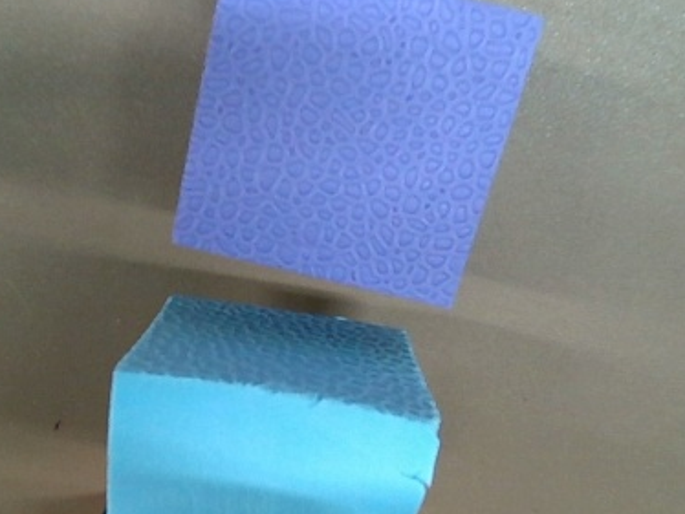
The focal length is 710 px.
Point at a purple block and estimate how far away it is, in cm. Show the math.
Position in the image: (350, 119)
Endpoints: (200, 90), (497, 164)
Span in pixels = √((497 - 200)² + (164 - 90)²) = 306 px
Actual span ≈ 5.9 cm
Depth = focal length × actual span / span in pixels = 710 × 5.9 / 306 = 13.7 cm
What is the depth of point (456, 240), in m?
0.141
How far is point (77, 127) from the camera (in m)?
0.197
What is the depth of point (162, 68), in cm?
19.1
